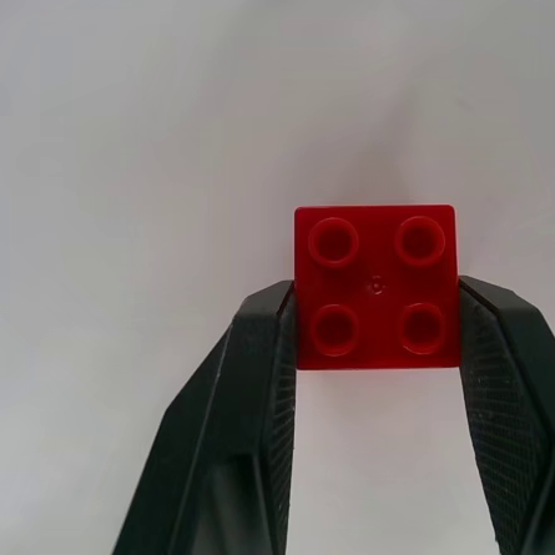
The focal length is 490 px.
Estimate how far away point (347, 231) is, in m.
0.090
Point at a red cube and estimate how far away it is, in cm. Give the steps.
Position in the image: (377, 279)
Edge pixels: (296, 288), (457, 285)
Size in the image = sqrt((457 - 296)^2 + (288 - 285)^2) = 161 px
True size: about 3.0 cm
Depth = focal length * true size / size in the image = 490 * 3.0 / 161 = 9.1 cm
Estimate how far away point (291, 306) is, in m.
0.086
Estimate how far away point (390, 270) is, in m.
0.091
